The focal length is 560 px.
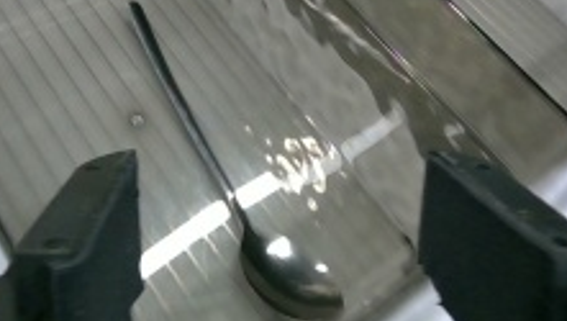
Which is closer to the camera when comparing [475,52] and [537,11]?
[475,52]

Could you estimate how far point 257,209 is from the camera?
252 millimetres

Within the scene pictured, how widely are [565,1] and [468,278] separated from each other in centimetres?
32.2

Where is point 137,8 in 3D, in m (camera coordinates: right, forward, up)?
(-0.076, 0.282, 0.078)

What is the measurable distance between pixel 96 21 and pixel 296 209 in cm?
14.0

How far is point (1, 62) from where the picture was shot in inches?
9.99

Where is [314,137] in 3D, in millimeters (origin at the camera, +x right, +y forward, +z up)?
(15, 276, 11)

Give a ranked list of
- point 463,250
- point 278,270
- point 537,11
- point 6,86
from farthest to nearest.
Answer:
point 537,11 → point 6,86 → point 278,270 → point 463,250

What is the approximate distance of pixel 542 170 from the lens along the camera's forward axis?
0.247 metres

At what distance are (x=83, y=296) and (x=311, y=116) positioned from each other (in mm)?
216

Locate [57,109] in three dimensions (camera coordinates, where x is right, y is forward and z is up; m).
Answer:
(-0.105, 0.250, 0.024)

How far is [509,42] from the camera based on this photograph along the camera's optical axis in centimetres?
34.3

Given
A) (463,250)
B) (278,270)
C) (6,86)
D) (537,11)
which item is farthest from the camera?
(537,11)

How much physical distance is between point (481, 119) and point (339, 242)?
3.28 inches

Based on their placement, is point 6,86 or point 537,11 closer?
point 6,86

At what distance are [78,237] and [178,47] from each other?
0.222 m

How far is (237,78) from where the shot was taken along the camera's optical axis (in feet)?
0.925

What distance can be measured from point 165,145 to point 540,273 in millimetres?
203

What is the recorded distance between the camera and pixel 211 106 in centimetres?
27.1

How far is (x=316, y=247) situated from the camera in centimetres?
25.1

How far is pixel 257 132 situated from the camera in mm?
270

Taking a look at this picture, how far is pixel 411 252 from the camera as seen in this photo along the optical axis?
0.858 feet
